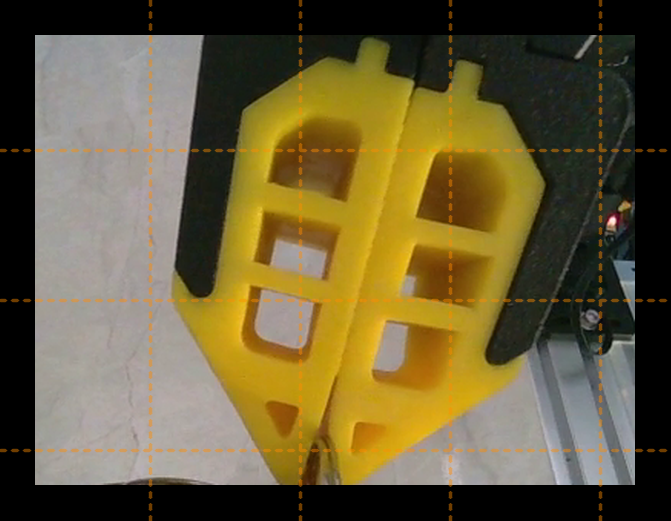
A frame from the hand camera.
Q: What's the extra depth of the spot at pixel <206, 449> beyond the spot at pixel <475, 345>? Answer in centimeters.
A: The depth of the spot at pixel <206, 449> minus the depth of the spot at pixel <475, 345> comes out to 23.5 cm.
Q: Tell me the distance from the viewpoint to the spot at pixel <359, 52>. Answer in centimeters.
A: The spot at pixel <359, 52> appears at a camera distance of 7.4 cm.
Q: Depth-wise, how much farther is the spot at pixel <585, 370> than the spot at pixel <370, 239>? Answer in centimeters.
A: With the spot at pixel <370, 239> set to zero depth, the spot at pixel <585, 370> sits at 31.2 cm.
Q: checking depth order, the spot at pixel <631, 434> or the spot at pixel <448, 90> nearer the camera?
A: Of the spot at pixel <631, 434> and the spot at pixel <448, 90>, nearest the camera position is the spot at pixel <448, 90>.
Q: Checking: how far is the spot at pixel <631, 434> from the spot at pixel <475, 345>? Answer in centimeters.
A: The spot at pixel <475, 345> lies at a distance from the spot at pixel <631, 434> of about 33.8 cm.
